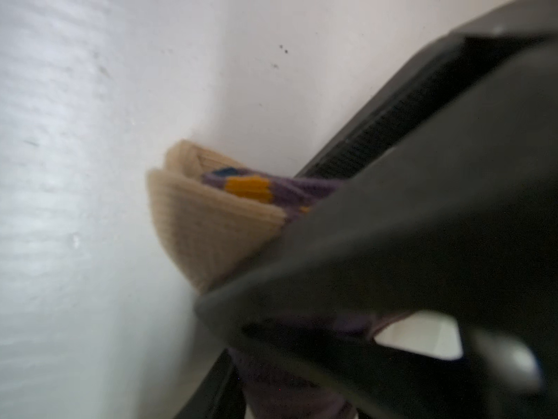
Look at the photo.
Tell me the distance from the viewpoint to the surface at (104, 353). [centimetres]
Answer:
8.0
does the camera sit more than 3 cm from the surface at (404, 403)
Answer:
Yes.
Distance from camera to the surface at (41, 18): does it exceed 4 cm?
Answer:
Yes.
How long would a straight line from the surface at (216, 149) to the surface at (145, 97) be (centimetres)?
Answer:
2.3
